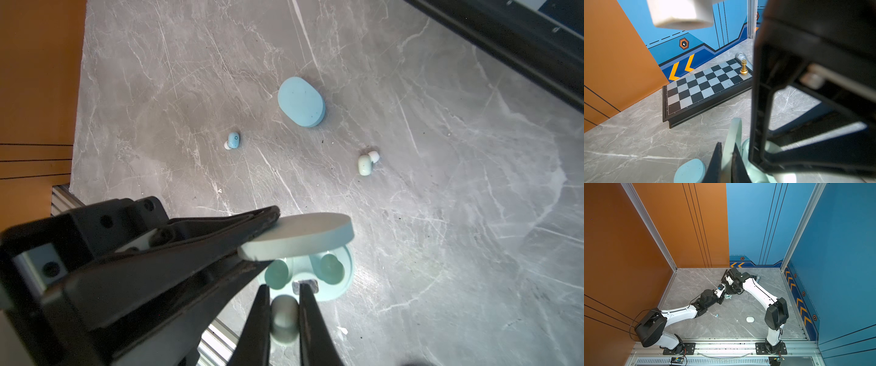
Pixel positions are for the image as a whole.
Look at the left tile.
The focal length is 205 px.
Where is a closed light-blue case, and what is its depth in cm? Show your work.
Location: (302, 101)
Opposite edges: (281, 84), (321, 121)
Apparent size = √((321 - 281)² + (121 - 84)²) = 54 px
Actual size ≈ 6.2 cm
Distance = focal length · actual size / apparent size = 205 · 6.2 / 54 = 23.5 cm
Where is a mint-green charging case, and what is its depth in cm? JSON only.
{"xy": [343, 285], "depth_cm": 11.8}
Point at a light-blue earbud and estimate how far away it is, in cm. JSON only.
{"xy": [234, 140], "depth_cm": 28.6}
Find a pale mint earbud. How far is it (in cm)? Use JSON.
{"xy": [284, 316], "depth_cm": 8.3}
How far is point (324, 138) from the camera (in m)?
0.251
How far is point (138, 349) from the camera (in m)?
0.077
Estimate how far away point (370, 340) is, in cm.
25.5
